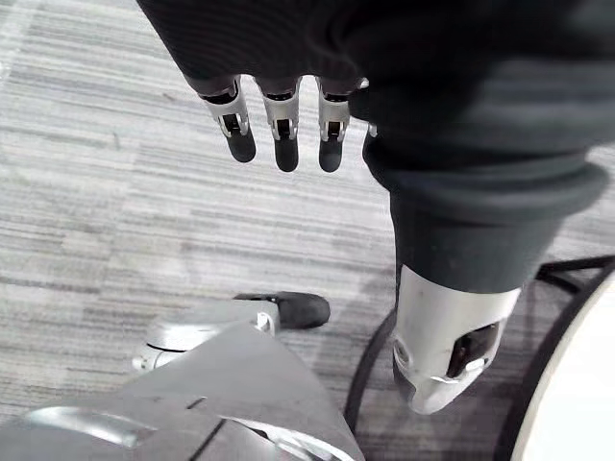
Estimate how far from the lens the surface at x=354, y=54 is. Report lengths in cm. Digits only.
6.0
Estimate the distance between the camera and the surface at x=304, y=282. Report lengths in cm. Digits only.
55.2
Tell me the distance from the viewpoint to the surface at x=574, y=98. Report lengths in cm. Digits only.
4.6
Based on this photo, what's the distance between the surface at x=437, y=430 and the surface at x=574, y=98, in cm? Digits only.
63.9
